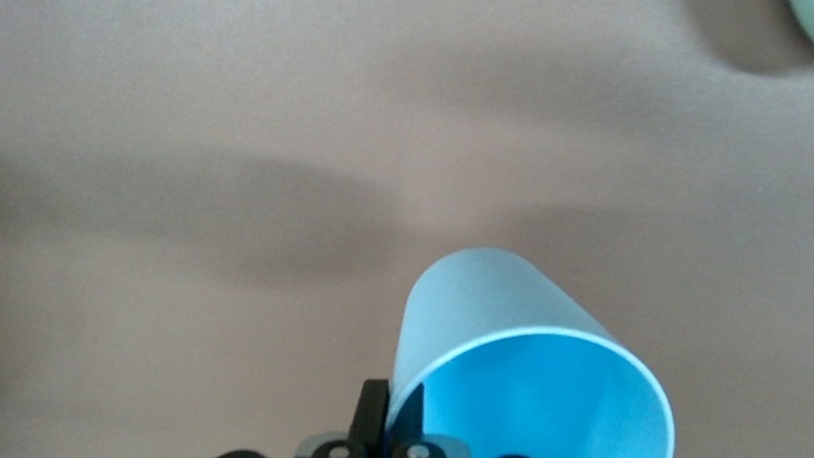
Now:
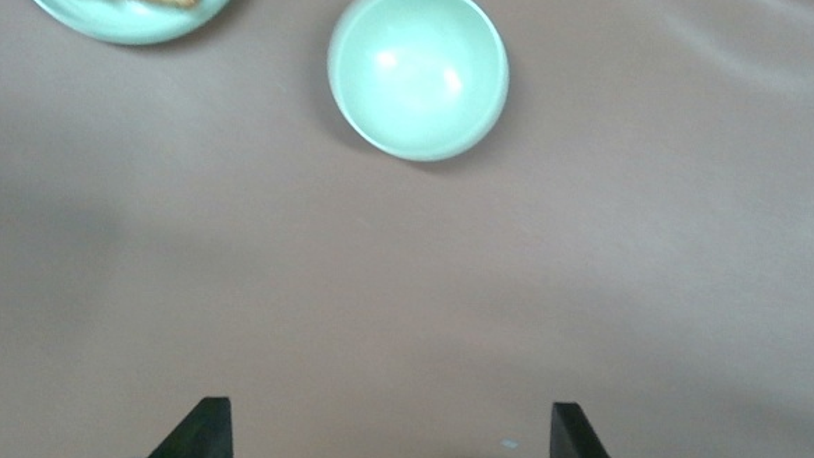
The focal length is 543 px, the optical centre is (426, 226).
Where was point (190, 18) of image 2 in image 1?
out of view
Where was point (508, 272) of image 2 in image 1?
out of view
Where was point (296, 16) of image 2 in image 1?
out of view
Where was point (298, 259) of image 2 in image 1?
[655, 255]
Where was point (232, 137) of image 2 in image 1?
[551, 84]
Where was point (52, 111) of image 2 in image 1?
[258, 85]
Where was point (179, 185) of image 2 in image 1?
[472, 172]
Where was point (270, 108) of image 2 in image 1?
[613, 23]
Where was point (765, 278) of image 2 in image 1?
out of view
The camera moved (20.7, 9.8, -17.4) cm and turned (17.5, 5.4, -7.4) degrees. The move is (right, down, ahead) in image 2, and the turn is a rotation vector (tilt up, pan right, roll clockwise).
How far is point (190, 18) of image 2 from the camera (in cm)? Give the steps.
In image 1: out of view, so can't triangulate
Depth: about 43.7 cm
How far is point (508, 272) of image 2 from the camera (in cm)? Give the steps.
In image 1: out of view, so can't triangulate
Depth: about 49.0 cm
